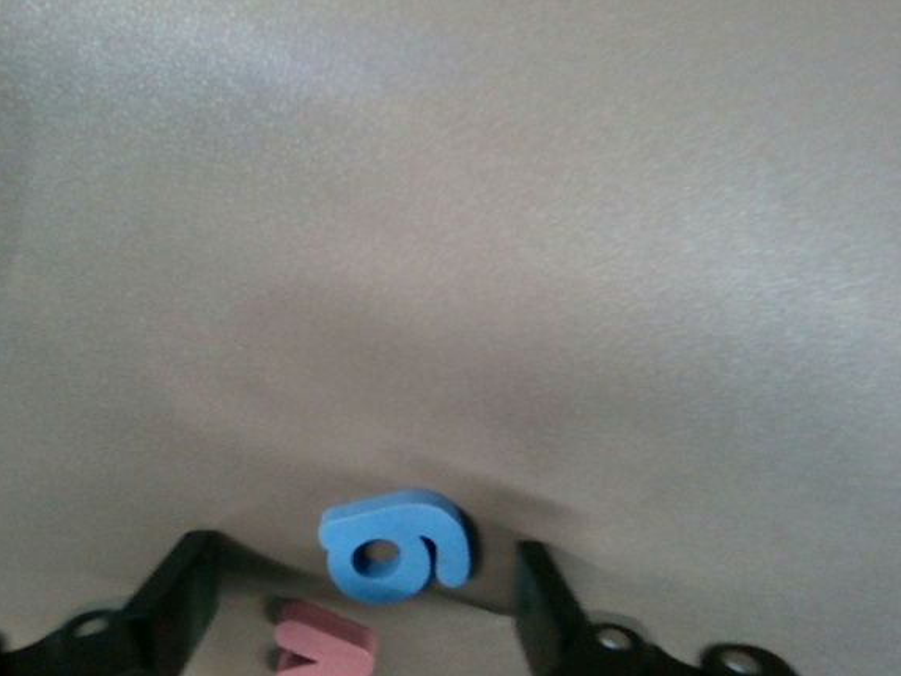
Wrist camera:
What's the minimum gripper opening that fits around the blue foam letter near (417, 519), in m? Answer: Looks like 0.03m.
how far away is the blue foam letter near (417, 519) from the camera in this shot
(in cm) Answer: Roughly 14cm from the viewpoint.
